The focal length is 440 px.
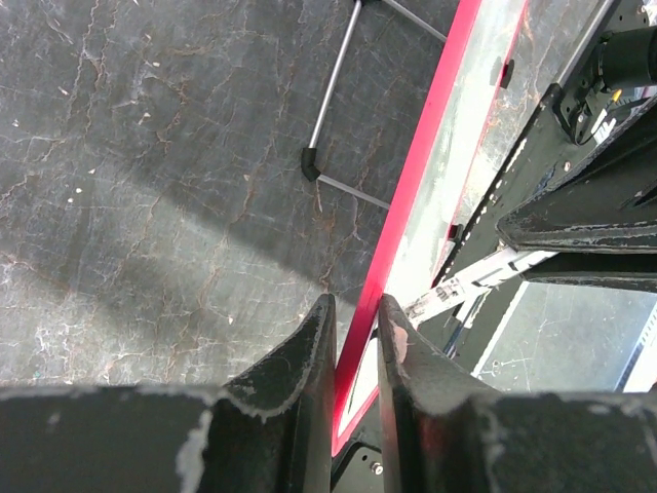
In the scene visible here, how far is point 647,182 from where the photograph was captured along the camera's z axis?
124 mm

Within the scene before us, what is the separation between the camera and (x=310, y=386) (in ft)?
0.25

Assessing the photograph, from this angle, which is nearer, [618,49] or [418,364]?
[418,364]

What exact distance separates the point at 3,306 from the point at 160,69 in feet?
0.55

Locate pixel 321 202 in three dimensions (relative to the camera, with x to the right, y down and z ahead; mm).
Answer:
(-5, -35, 357)

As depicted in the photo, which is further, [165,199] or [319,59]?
[319,59]

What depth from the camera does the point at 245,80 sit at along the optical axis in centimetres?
31.0

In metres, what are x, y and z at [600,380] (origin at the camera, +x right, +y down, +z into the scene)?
(0.418, 0.207, 0.649)

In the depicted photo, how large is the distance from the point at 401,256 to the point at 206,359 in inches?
9.12

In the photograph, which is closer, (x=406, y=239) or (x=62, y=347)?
(x=406, y=239)

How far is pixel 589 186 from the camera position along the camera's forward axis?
0.439 ft

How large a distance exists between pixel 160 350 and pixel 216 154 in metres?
0.14

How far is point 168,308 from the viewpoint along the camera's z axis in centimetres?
31.5

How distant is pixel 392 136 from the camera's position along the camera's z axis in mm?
379

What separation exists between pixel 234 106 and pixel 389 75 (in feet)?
0.45

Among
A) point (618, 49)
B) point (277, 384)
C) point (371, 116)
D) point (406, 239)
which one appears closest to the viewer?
point (277, 384)

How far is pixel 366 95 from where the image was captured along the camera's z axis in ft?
1.18

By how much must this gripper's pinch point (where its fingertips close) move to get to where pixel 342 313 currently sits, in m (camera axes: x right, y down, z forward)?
(0.003, 0.040, 0.240)

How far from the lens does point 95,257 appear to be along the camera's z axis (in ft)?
0.94

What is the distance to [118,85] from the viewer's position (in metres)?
0.28

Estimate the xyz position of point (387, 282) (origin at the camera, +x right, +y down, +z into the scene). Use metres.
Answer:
(0.018, 0.011, 0.137)

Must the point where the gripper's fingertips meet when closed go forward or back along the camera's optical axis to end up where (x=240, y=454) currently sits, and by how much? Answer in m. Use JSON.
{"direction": "back", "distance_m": 0.108}

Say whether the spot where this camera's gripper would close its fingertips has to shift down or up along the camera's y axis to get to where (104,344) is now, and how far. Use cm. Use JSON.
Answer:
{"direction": "down", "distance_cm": 4.5}

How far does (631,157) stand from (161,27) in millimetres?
269

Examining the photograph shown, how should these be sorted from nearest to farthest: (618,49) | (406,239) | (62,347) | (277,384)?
(277,384) → (406,239) → (62,347) → (618,49)

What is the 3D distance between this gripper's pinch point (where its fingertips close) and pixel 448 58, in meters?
0.08

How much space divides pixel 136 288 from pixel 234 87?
0.490ft
